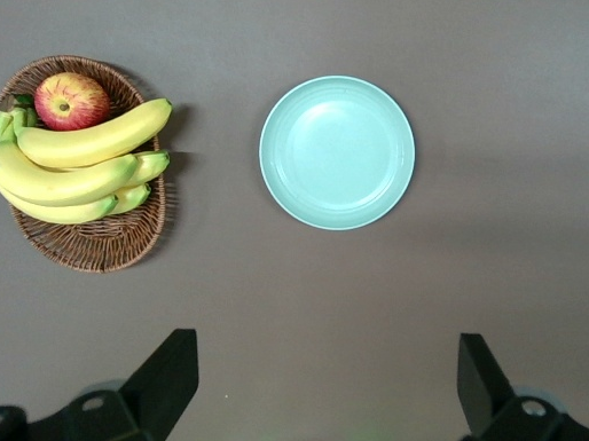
(1) How deep is the mint-green plate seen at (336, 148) relative to the fingertips, in the gripper's pointing direction?
Solution: Only counting the approach direction, the mint-green plate is forward of the fingertip plane by 43 cm.
